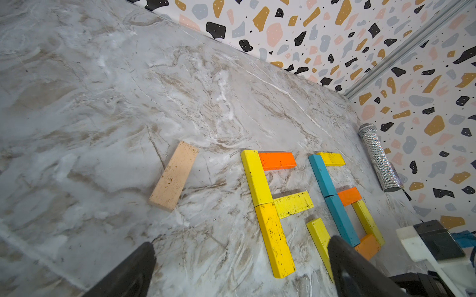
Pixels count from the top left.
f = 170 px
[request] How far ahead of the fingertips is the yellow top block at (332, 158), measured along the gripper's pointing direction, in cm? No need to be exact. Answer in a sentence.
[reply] The axial distance from the jaws to the yellow top block at (332, 158) is 30 cm.
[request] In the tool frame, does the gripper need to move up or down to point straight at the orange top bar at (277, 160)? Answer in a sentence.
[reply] To aim directly at the orange top bar at (277, 160), the end effector must shift, in its own frame, down.
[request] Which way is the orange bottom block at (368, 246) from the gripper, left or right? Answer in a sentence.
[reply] To line up with the orange bottom block at (368, 246), the gripper must shift right.
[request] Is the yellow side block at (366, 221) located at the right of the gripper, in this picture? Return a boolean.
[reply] true
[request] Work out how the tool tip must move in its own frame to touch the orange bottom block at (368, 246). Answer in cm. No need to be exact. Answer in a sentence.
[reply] In the end effector's own frame, reaching the orange bottom block at (368, 246) takes a move of 26 cm to the right, 21 cm down and 15 cm forward.
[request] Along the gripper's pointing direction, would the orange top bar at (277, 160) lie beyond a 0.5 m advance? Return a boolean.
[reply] false
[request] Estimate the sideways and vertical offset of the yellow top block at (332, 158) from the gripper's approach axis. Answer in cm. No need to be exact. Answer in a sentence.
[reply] The sideways and vertical offset from the gripper's axis to the yellow top block at (332, 158) is 24 cm to the right and 11 cm down.
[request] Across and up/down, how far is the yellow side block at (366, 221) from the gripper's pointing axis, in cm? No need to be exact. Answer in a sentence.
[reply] Aligning the claw with the yellow side block at (366, 221) in the tool frame takes 29 cm to the right and 20 cm down.
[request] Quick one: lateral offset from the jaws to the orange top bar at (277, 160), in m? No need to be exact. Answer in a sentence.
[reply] The arm's lateral step to align the jaws with the orange top bar at (277, 160) is 0.08 m to the right.
